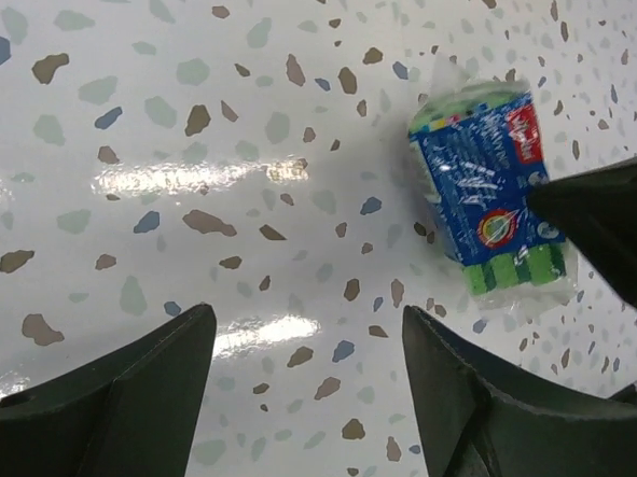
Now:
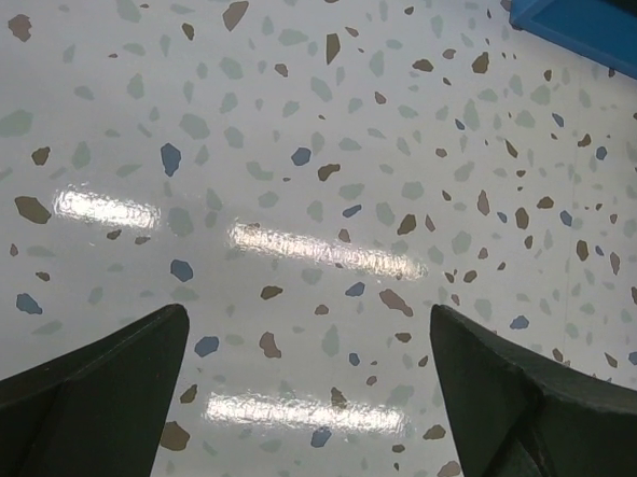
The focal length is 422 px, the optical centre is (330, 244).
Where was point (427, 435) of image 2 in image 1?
[291, 362]
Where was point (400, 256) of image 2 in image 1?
[198, 164]
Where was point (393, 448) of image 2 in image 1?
[255, 390]
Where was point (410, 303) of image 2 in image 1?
[228, 219]
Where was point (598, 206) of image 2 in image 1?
[434, 48]
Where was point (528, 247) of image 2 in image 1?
[363, 114]
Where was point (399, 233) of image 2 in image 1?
[188, 133]
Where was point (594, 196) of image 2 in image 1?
[427, 37]
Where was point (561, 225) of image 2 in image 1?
[396, 80]
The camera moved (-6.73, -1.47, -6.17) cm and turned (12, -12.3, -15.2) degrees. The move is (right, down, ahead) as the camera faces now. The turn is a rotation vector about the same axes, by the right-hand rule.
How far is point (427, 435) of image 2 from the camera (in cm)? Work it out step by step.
Match in image 1: (291, 362)
Lens distortion: small
Corrected for the turn = (291, 362) rotated by (-12, 12.3, 15.2) degrees = (337, 459)
Shift in x = 337 - 427 = -90 px
Pixels from centre = 337 - 330 = 7 px
Depth = (focal length * move right - pixels from centre * move ahead) / shift = (422 * (-6.73) - 7 * (-6.17)) / (-90) = (-2840.06 - (-43.19)) / (-90) = -2796.87 / (-90) = 31.1 cm
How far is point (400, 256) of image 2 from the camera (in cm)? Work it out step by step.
Match in image 1: (198, 164)
Lens distortion: small
Corrected for the turn = (198, 164) rotated by (-12, 12.3, 15.2) degrees = (306, 236)
Shift in x = 306 - 400 = -94 px
Pixels from centre = 306 - 330 = -24 px
Depth = (focal length * move right - pixels from centre * move ahead) / shift = (422 * (-6.73) - (-24) * (-6.17)) / (-94) = (-2840.06 - 148.08) / (-94) = -2988.14 / (-94) = 31.8 cm
